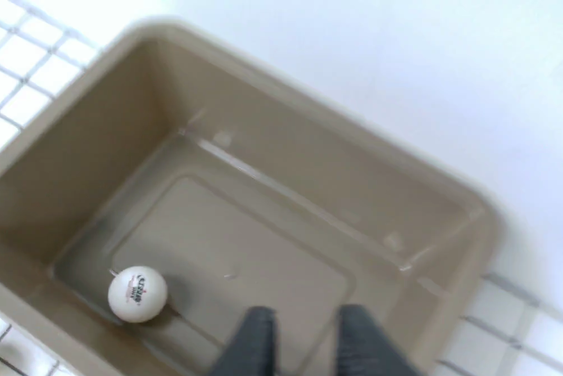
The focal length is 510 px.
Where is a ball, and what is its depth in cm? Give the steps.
Pixel: (136, 289)
Opposite edges: (108, 294), (167, 294)
Size in the image = 167 - 108 = 59 px
Physical size ≈ 4.1 cm
Distance = focal length * physical size / size in the image = 510 * 4.1 / 59 = 35.4 cm
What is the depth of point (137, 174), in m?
0.424
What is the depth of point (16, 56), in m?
0.465
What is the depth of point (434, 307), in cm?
31.6
